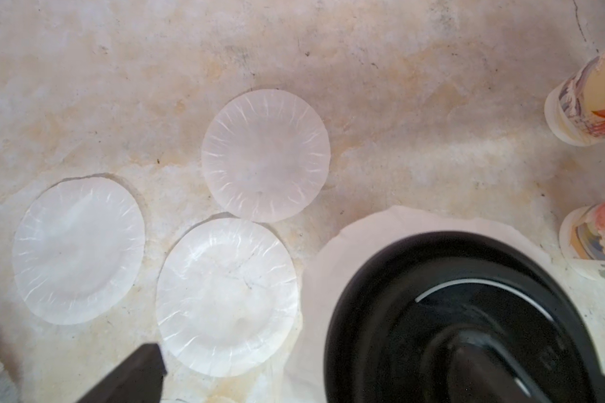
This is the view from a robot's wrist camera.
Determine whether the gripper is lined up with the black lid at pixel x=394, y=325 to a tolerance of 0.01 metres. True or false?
False.
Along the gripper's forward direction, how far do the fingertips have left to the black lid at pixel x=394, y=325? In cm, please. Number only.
0.6
